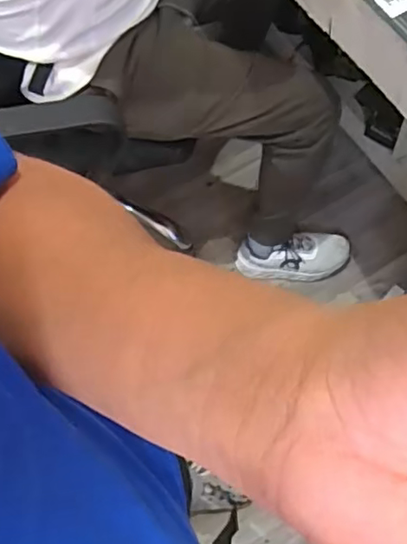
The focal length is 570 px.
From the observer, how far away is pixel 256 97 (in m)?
0.99

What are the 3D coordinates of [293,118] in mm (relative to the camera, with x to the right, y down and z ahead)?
(166, -277, 1020)

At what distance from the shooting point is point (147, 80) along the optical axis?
3.153 ft

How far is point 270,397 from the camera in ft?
0.47

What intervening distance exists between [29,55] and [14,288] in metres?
0.78

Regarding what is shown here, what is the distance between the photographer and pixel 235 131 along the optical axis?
1034mm

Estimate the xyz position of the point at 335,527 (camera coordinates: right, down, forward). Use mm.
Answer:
(32, 62, 134)

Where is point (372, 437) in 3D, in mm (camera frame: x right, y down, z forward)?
(40, 39, 128)

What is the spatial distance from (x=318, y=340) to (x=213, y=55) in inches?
35.97

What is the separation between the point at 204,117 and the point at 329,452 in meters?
0.92

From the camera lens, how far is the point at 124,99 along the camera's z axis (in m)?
0.98

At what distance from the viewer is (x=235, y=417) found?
0.498ft

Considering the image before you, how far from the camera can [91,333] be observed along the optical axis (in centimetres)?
20.8

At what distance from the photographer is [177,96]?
0.97 metres

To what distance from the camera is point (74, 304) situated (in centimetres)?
21.8
